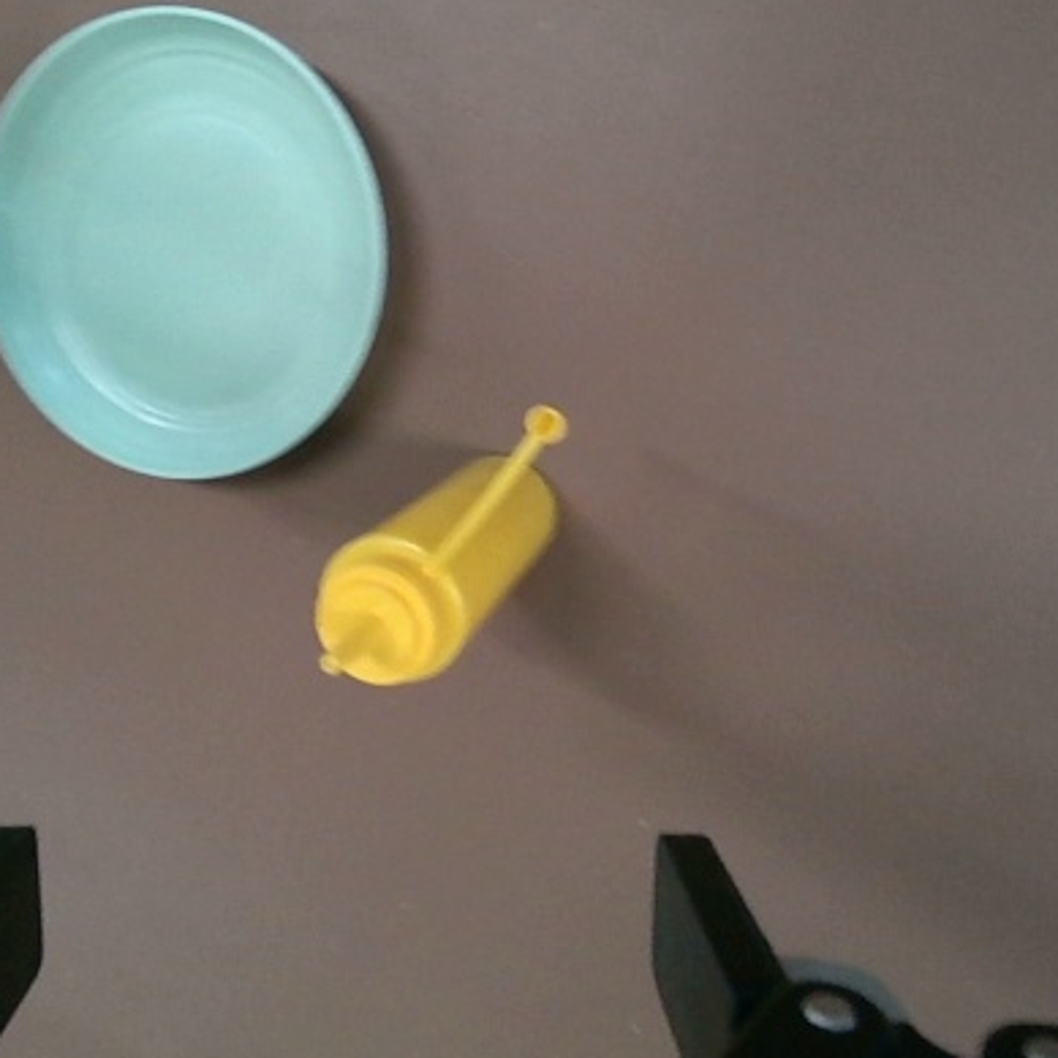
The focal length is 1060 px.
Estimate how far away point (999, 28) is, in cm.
35.8
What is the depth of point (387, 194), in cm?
43.8
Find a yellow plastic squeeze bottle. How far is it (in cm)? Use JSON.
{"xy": [409, 591], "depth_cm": 31.7}
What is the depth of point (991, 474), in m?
0.386
